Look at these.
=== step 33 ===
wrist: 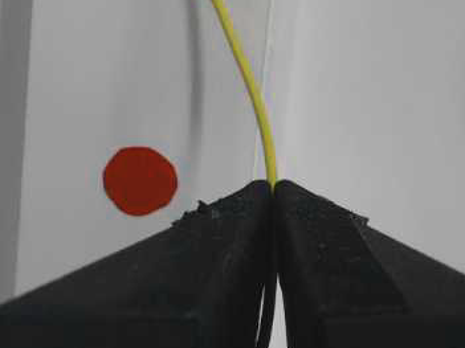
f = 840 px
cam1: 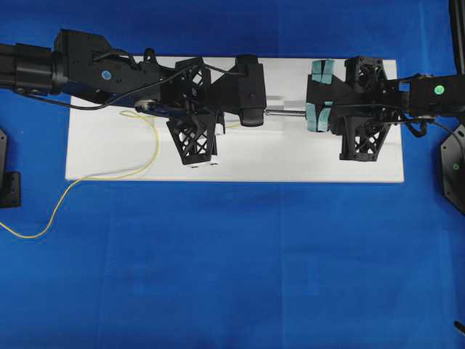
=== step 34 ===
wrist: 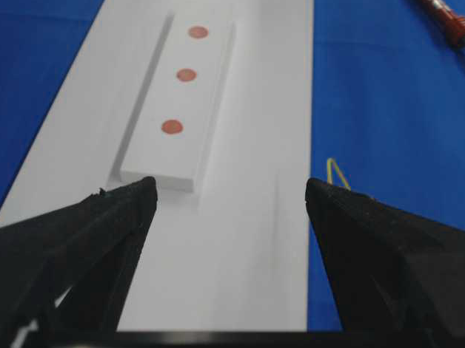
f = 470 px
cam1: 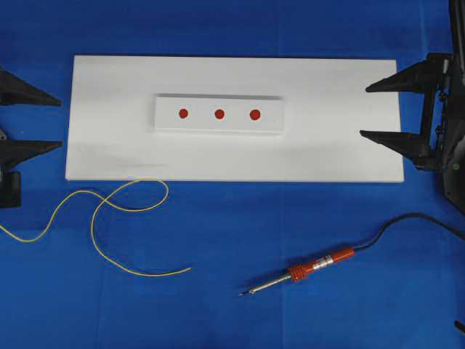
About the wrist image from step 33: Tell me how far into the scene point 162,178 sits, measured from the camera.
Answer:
~0.191 meters
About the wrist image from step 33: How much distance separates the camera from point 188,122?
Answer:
~0.188 meters
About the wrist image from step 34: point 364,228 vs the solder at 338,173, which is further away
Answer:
The solder at 338,173
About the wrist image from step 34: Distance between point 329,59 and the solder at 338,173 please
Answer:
~0.149 meters
